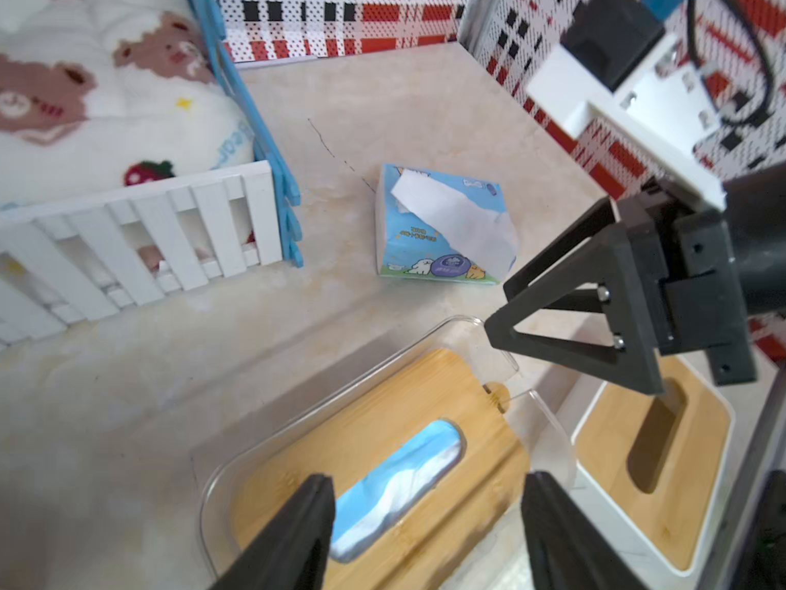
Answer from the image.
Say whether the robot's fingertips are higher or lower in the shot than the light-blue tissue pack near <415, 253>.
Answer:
lower
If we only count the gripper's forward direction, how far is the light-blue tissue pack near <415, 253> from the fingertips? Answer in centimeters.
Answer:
23.8 cm
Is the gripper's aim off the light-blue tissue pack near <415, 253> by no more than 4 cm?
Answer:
yes
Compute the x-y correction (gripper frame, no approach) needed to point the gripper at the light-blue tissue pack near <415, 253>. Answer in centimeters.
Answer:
0.9 cm left, then 2.1 cm down
